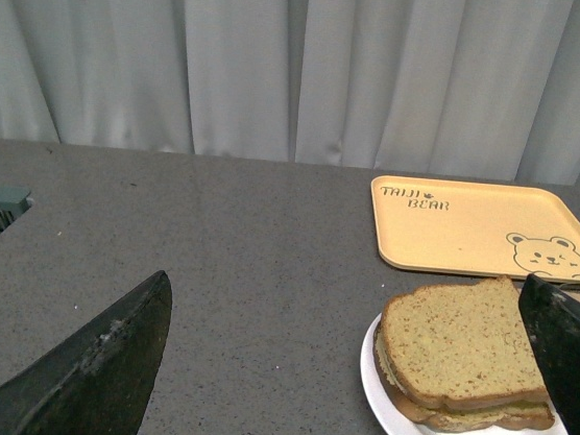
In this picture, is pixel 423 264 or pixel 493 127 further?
pixel 493 127

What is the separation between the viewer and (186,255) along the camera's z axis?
0.540 meters

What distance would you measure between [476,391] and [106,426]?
1.020 ft

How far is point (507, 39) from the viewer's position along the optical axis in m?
0.598

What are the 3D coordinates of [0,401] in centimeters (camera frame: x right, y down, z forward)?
(-4.3, 2.7, 6.3)

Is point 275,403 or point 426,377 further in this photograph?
point 275,403

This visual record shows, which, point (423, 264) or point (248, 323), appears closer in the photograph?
point (248, 323)

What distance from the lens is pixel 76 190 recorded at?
66.3 centimetres

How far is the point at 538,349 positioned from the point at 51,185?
0.737m

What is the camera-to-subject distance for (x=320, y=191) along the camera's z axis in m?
0.682

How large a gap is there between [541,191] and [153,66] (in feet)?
2.224

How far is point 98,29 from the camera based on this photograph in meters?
0.682

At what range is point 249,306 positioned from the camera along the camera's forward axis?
0.467 m

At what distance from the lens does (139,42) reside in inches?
25.99

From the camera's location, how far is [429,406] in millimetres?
319

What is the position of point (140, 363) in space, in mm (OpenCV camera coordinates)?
(-30, 29, 84)

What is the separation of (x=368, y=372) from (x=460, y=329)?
3.52 inches

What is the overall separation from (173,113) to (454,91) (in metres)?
0.481

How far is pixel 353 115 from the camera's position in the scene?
0.693 m

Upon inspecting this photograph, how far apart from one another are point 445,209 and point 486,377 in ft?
1.188

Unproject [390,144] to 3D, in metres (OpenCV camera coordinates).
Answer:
(0.173, -0.125, 0.708)

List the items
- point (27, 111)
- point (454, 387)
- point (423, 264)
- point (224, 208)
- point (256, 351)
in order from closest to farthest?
point (454, 387) < point (256, 351) < point (423, 264) < point (224, 208) < point (27, 111)

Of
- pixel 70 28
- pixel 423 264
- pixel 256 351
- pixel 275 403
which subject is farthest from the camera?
pixel 70 28
